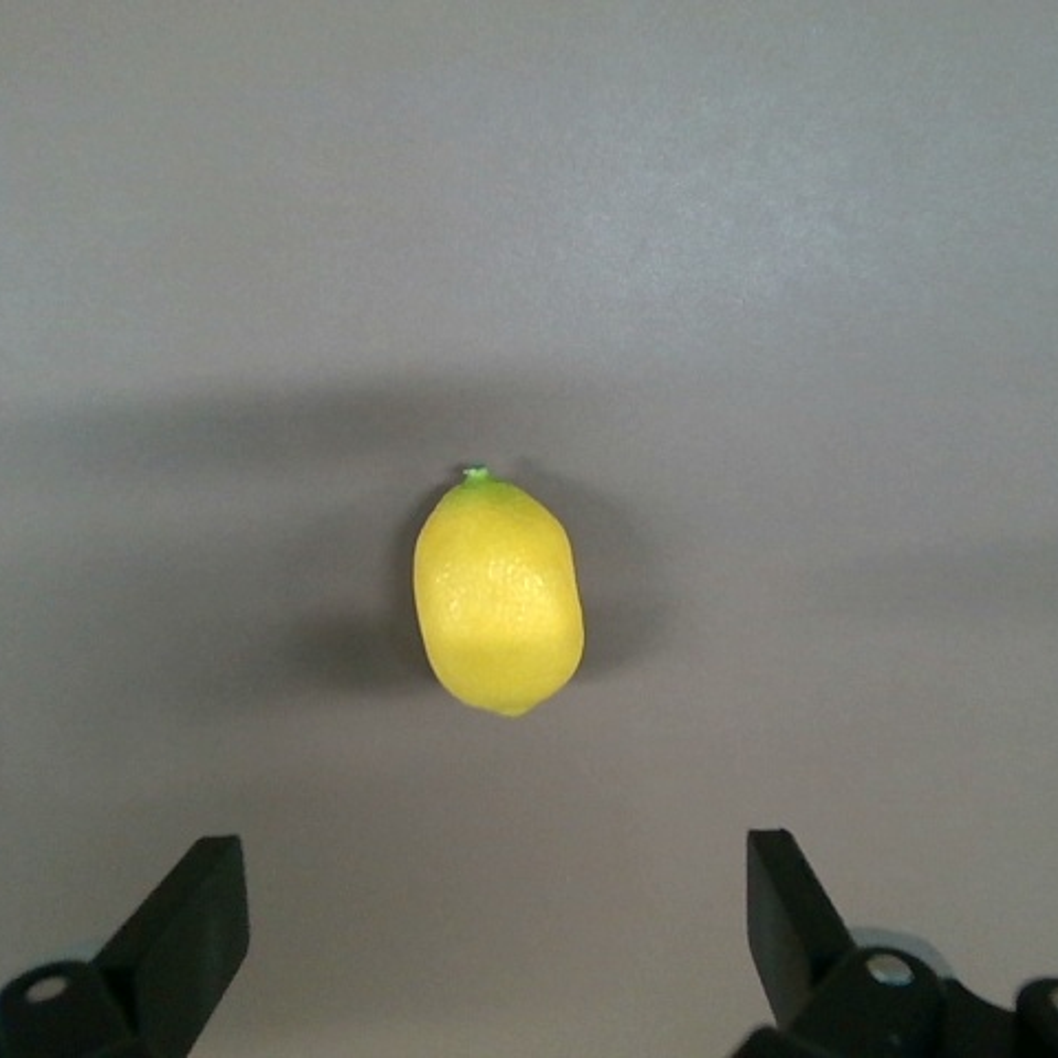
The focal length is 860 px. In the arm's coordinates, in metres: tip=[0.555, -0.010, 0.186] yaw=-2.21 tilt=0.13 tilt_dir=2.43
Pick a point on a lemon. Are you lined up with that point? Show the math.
Lemon: at (492, 563)
Spot straight below the gripper: (521, 612)
Offset right in the image ≈ -0.010 m
Offset up in the image ≈ 0.016 m
Image right, in the arm's axes = (cos(yaw), sin(yaw)) = (cos(-2.21), sin(-2.21)) = (-0.597, -0.803)
Image up, in the arm's axes = (-sin(yaw), cos(yaw)) = (0.803, -0.597)
Move = offset right · image right + offset up · image up = -0.010 · (-0.597, -0.803) + 0.016 · (0.803, -0.597) = (0.019, -0.002) m
Goal = tip + move = (0.555, -0.010) + (0.019, -0.002) = (0.574, -0.012) m
Length of the move = √(0.019² + (-0.002)²) = 0.019 m
Lined up (within 0.02 m)? 0.019 < 0.02, so yes
